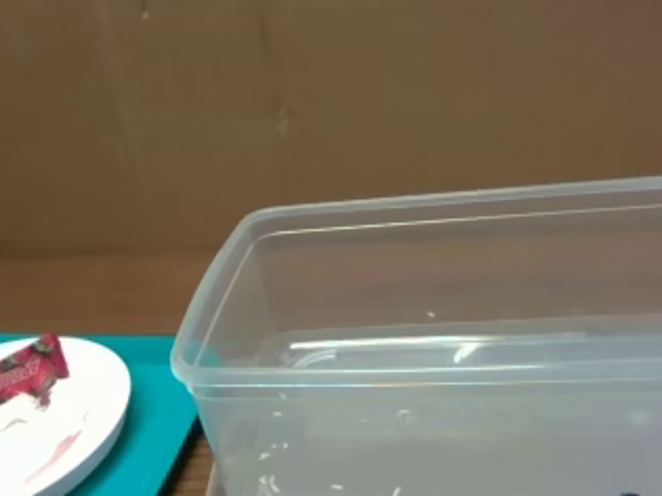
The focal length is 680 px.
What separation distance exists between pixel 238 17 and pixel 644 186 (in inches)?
13.23

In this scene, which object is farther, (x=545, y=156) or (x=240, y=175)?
(x=240, y=175)

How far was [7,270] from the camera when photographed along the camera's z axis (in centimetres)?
67.3

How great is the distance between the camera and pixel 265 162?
24.28 inches

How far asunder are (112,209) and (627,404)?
0.53 metres

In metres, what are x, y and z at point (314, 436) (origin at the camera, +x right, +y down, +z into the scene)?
(-0.008, 0.082, 0.295)

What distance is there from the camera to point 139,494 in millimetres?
354

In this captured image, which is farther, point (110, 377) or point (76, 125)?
point (76, 125)

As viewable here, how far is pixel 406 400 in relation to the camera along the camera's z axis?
0.27 m

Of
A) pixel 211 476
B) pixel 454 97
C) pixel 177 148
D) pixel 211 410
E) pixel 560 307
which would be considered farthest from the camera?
pixel 177 148

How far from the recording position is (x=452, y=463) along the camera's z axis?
29.2 centimetres

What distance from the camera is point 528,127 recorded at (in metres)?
0.57

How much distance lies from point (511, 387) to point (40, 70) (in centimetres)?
52.7

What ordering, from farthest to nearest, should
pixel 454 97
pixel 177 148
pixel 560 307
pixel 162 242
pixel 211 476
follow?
1. pixel 162 242
2. pixel 177 148
3. pixel 454 97
4. pixel 560 307
5. pixel 211 476

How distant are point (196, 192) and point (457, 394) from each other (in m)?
0.43

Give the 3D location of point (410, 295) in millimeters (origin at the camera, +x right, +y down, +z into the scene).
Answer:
(51, 31, 450)

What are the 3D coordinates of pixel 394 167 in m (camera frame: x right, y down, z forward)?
(0.053, -0.070, 0.603)

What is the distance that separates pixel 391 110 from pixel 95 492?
378 mm

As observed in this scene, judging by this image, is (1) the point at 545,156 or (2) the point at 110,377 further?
(1) the point at 545,156

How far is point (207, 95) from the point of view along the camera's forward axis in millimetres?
596

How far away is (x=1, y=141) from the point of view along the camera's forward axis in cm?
64.8

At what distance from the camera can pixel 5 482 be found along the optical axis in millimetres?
348

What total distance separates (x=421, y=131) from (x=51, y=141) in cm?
34.7
